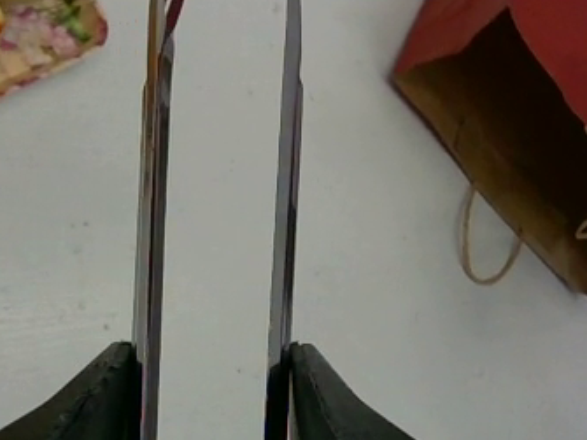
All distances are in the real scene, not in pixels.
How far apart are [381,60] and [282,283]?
0.245m

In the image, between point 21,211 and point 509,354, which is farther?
point 509,354

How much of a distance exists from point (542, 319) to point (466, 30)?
0.277 meters

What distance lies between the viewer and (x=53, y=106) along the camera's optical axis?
38.4 centimetres

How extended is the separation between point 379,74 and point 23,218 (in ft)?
1.107

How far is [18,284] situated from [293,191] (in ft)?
0.645

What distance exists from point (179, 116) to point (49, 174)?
10.0 centimetres

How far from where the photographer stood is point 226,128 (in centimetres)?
46.1

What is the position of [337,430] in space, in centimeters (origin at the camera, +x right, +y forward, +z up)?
(0.6, 9.1, -2.8)

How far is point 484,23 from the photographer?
1.717 feet

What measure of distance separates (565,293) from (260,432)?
0.394 m

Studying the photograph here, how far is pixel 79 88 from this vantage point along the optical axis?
1.305 ft

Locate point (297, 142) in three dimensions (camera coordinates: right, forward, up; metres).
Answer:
(0.002, 0.482, 0.054)

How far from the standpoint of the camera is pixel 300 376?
0.117 m

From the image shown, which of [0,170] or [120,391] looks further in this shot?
[0,170]

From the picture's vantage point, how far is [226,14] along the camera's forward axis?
0.490m

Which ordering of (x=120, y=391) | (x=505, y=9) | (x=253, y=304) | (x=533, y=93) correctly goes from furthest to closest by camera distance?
(x=533, y=93) > (x=505, y=9) > (x=253, y=304) > (x=120, y=391)

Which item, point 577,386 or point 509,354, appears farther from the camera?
point 577,386

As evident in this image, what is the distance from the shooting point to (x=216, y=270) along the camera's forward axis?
1.395ft

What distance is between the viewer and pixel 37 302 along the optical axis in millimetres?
348

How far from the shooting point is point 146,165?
15.92 inches

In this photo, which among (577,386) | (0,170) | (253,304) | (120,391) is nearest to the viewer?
(120,391)

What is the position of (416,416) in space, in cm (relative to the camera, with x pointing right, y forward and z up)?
(8.9, 50.3, -14.4)
